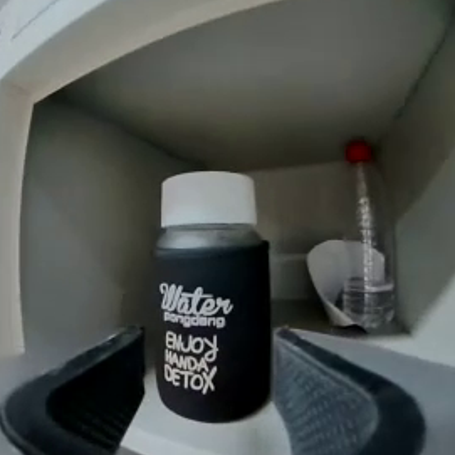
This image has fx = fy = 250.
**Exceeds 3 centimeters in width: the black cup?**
yes

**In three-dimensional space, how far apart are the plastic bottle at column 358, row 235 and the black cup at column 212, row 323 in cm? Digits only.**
27

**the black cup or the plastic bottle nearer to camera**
black cup

